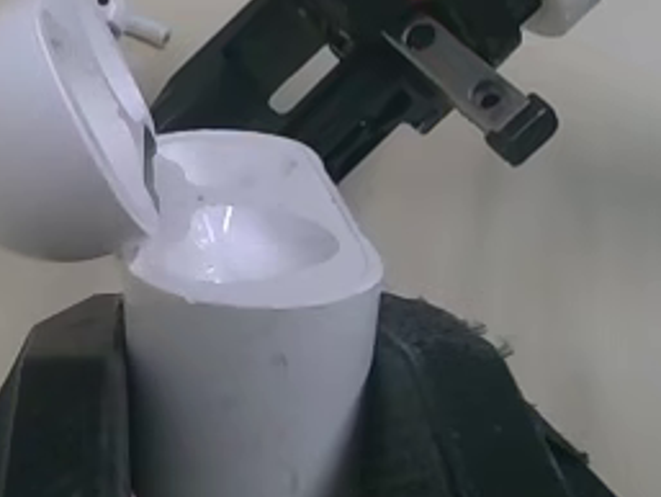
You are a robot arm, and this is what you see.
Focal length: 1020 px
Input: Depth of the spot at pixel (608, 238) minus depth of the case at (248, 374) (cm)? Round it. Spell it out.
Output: thirty centimetres
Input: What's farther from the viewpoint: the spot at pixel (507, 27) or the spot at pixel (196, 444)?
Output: the spot at pixel (507, 27)
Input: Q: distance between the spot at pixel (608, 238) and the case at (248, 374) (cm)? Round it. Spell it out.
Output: thirty-two centimetres
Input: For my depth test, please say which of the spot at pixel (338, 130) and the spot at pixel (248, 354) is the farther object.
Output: the spot at pixel (338, 130)
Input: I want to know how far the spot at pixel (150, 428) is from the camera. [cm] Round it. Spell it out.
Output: eight centimetres
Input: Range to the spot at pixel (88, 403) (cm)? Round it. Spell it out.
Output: seven centimetres
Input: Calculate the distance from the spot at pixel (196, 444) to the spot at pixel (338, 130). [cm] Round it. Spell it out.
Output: fifteen centimetres
